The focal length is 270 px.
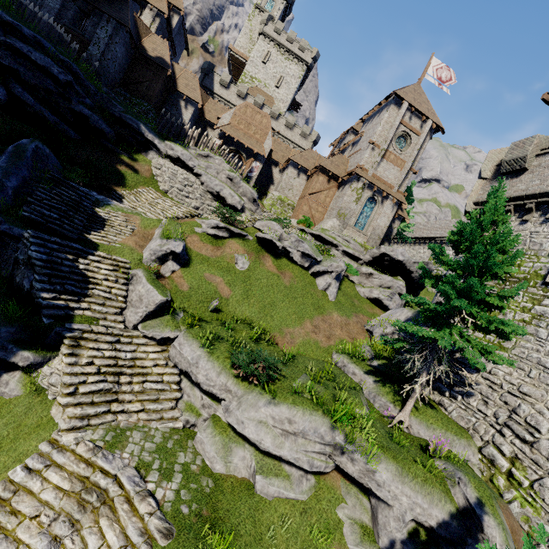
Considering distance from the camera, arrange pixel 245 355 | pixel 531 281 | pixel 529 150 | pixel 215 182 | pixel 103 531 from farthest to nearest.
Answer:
pixel 215 182, pixel 529 150, pixel 531 281, pixel 245 355, pixel 103 531

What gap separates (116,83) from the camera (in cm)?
2531

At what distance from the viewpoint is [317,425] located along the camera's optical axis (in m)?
8.48

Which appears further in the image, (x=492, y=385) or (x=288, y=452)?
(x=492, y=385)

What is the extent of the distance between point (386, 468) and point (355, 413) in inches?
67.0

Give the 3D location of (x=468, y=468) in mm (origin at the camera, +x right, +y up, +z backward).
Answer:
(6453, -6453, -9117)

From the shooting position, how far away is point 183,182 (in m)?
22.8

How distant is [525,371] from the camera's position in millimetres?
11078

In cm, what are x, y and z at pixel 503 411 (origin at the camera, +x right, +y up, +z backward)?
(895, -534, -1071)

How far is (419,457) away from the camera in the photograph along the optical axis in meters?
8.62

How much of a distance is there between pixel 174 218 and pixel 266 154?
19689 millimetres

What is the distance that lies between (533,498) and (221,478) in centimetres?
1001

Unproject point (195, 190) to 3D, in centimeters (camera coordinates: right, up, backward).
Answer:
(-672, 715, -2323)

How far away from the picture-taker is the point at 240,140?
30719mm

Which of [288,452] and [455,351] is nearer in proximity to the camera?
[288,452]

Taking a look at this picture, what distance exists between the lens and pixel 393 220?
33.4 metres

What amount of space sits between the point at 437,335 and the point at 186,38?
44.4 metres

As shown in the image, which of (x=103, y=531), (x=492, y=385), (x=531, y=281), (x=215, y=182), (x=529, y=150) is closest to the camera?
(x=103, y=531)

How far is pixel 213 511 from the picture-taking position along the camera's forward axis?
733 cm

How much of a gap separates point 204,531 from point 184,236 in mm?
12687

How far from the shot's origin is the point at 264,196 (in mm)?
35281

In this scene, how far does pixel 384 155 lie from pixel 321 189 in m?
7.28

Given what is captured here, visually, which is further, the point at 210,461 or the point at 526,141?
the point at 526,141
